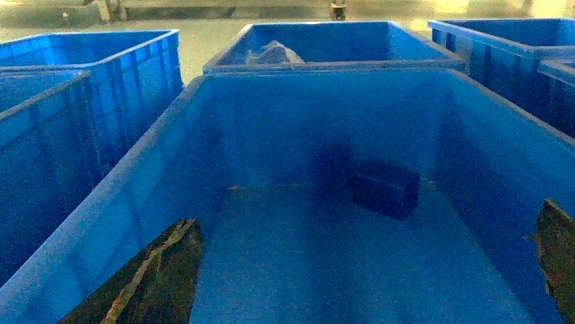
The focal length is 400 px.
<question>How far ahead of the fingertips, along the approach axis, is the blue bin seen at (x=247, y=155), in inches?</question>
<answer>14.4 in</answer>
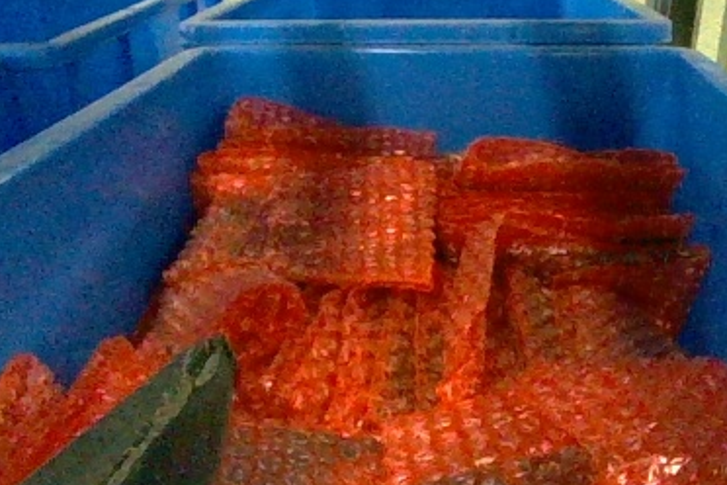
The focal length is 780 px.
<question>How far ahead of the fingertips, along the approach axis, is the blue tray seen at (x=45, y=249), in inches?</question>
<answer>7.4 in</answer>
